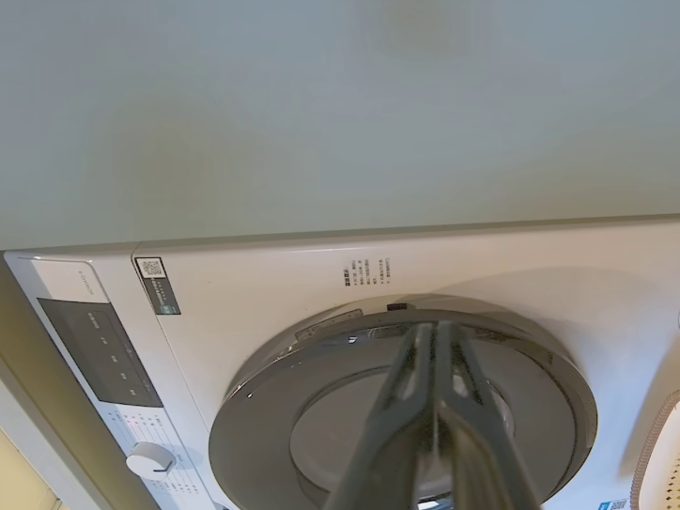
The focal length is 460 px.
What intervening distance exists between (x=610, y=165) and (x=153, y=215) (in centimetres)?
40.5

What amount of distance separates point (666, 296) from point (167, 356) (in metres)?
0.541

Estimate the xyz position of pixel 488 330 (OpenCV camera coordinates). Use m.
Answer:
(0.145, 0.075, 0.436)

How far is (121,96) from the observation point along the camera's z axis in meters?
0.379

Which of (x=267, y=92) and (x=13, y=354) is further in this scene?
(x=13, y=354)

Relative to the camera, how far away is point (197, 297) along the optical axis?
0.466 m

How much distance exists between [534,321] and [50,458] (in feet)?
1.847

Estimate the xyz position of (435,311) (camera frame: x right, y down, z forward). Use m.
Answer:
(0.095, 0.057, 0.457)

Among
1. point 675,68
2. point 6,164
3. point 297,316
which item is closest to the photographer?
point 675,68

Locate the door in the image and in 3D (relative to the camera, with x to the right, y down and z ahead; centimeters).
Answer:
[264, 430], at (-8.7, 20.4, 55.1)

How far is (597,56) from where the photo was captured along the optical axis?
0.341 m

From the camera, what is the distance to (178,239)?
17.55 inches

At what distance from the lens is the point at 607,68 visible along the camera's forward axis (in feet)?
1.132

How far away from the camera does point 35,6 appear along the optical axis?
0.350 m

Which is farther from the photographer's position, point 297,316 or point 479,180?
point 297,316

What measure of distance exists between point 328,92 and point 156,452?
1.562ft

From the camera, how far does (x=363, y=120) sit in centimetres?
38.2

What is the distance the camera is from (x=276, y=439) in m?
0.573
